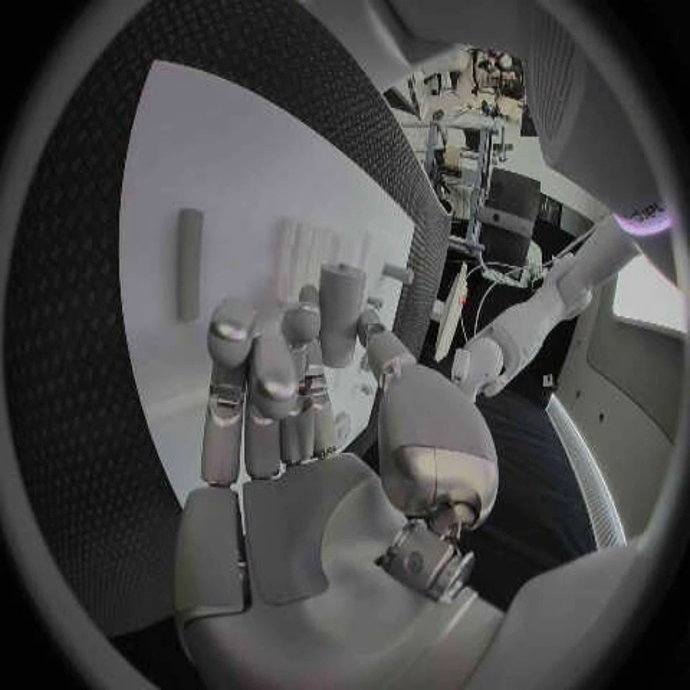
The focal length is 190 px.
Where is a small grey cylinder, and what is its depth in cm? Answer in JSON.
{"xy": [190, 222], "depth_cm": 7.6}
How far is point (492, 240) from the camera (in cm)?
90.2
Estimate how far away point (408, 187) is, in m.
0.27
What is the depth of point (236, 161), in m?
0.09
